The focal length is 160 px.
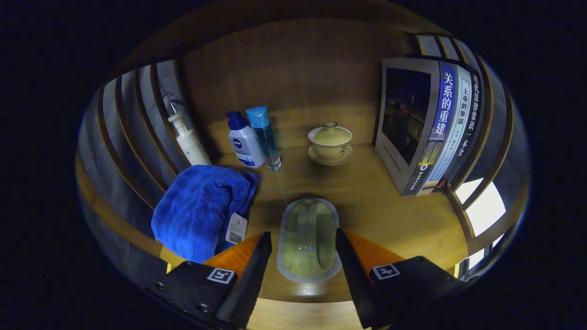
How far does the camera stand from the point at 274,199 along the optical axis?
0.855 ft

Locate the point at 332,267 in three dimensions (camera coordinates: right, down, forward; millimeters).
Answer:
(40, 124, 129)

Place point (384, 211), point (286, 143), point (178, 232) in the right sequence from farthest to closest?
1. point (286, 143)
2. point (384, 211)
3. point (178, 232)

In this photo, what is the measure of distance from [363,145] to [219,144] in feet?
1.24

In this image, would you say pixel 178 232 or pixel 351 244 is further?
pixel 178 232

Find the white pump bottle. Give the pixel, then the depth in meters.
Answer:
(187, 140), 0.271 meters

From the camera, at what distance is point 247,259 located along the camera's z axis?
9.0 cm

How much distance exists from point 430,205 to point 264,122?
0.33 meters

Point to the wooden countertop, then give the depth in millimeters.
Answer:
(398,224), 176 millimeters

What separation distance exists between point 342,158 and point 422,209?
18.7cm

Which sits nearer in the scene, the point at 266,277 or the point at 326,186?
the point at 266,277

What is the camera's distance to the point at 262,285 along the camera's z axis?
13.8 centimetres

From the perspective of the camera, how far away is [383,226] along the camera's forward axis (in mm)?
181

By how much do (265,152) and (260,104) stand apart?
129 mm

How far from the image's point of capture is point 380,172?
0.27m

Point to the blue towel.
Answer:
(199, 212)

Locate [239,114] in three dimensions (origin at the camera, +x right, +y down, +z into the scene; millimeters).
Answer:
(-102, -109, 269)

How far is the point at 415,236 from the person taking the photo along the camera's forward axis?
15.0cm

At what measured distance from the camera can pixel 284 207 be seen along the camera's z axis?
0.799 ft

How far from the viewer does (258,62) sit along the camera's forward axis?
250 mm

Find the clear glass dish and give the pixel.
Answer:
(307, 240)
